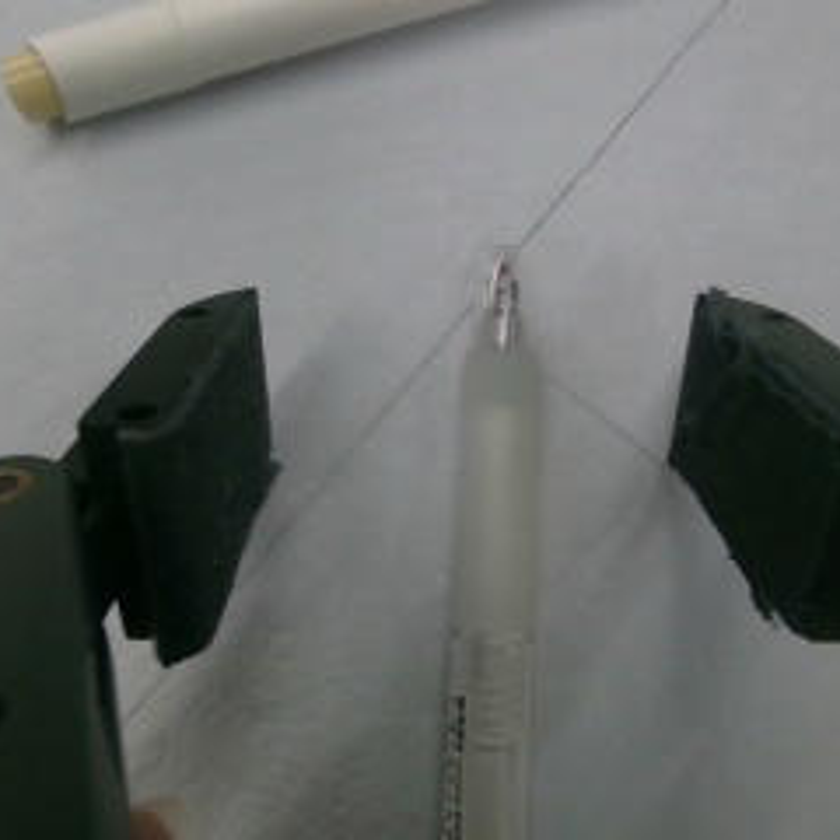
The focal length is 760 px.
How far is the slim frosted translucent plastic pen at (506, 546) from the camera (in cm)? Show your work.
True span ≈ 1.2 cm
Edge pixels: (456, 545), (536, 548)
Span in pixels = √((536 - 456)² + (548 - 545)²) = 80 px
Distance from the camera = focal length · true span / span in pixels = 760 · 1.2 / 80 = 11.4 cm
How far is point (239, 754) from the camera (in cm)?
10.9
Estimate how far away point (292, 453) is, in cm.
11.5
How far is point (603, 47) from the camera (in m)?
0.121
